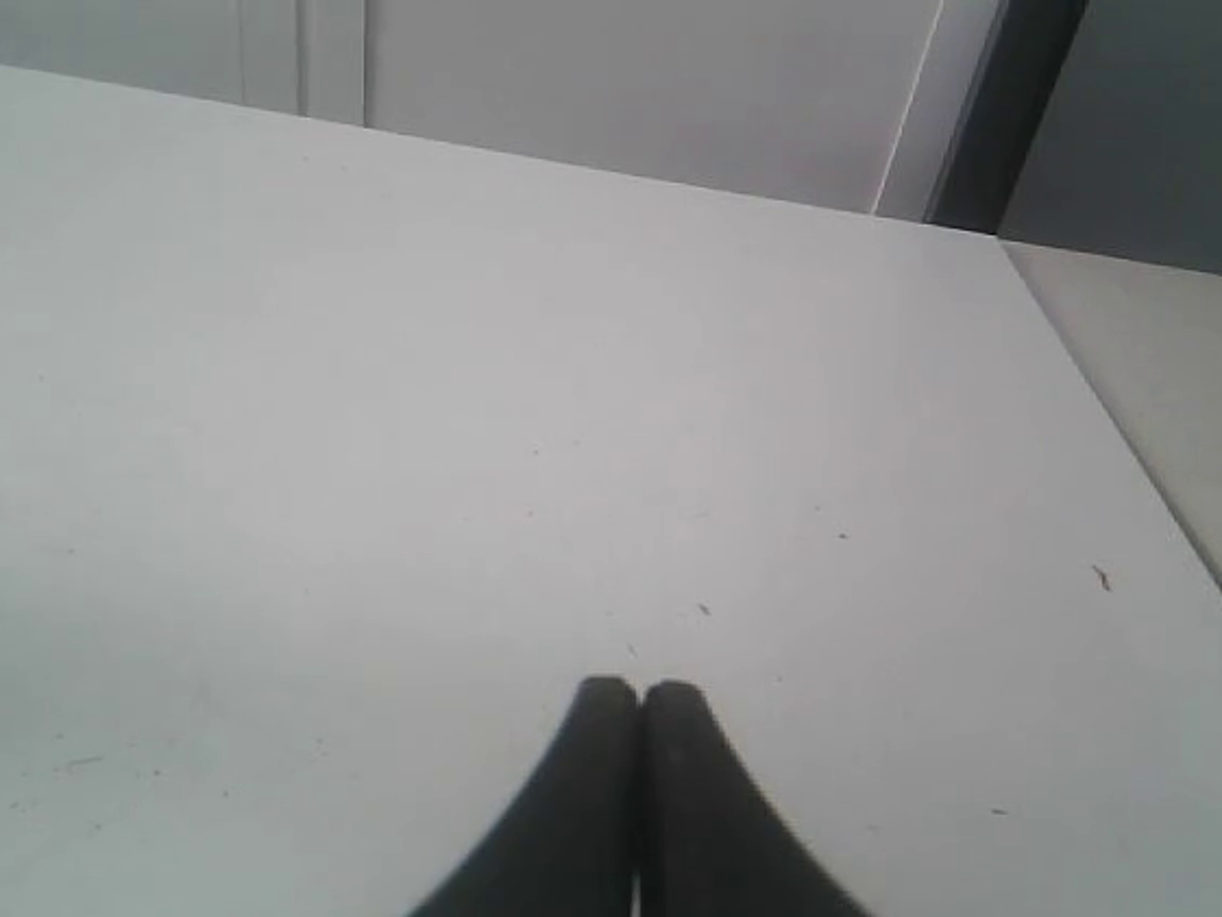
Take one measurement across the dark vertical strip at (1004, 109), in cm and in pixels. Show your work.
Real size ≈ 6.9 cm
Edges: (970, 97), (1039, 123)
Size in the image = sqrt((1039 - 970)^2 + (123 - 97)^2) = 74 px
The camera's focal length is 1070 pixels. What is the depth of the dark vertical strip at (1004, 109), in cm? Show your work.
Distance from the camera = focal length * real size / size in the image = 1070 * 6.9 / 74 = 99.8 cm
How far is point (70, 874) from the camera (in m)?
0.259
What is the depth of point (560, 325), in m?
0.515
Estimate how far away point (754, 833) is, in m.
0.085
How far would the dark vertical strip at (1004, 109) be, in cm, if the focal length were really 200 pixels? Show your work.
Distance from the camera = focal length * real size / size in the image = 200 * 6.9 / 74 = 18.6 cm
